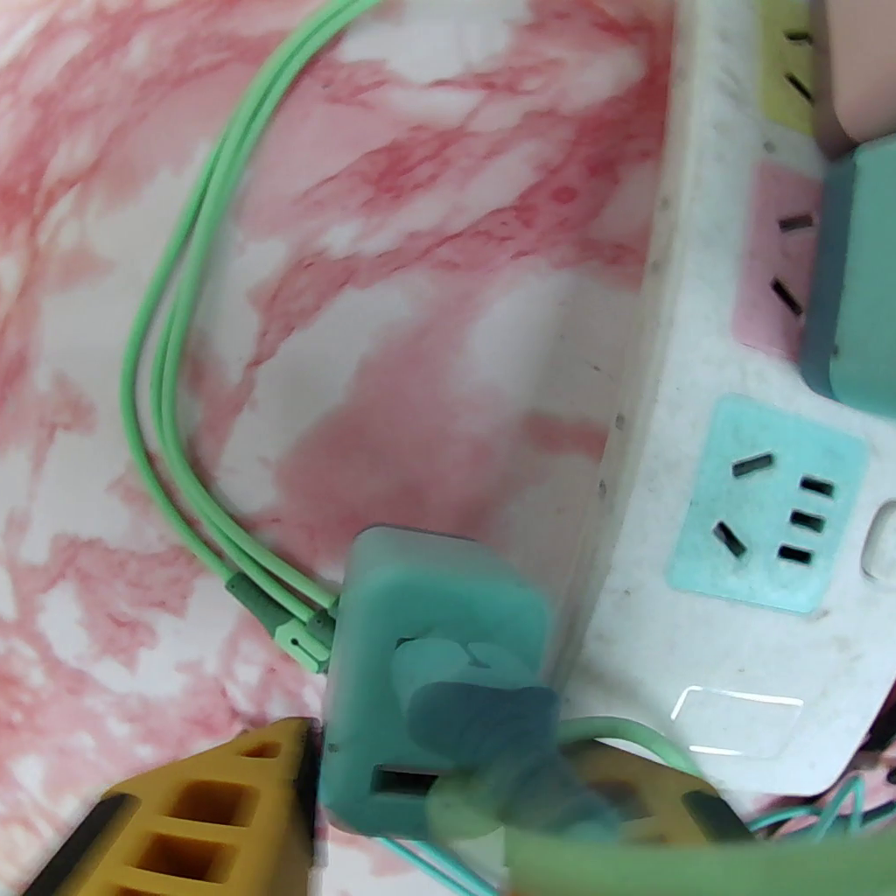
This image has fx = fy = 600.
(1) What distance is the socket near (778, 483) from the robot's fingertips? Report lengths in cm. Digits only.
Solution: 7.9
(2) Left/right offset of the white power strip near (774, 695) with respect to the end effector? Report lengths in cm.
Solution: right by 7.6
(3) Give the depth of the white power strip near (774, 695) relative to the camera. Report lengths in cm. Digits only.
Solution: 8.8
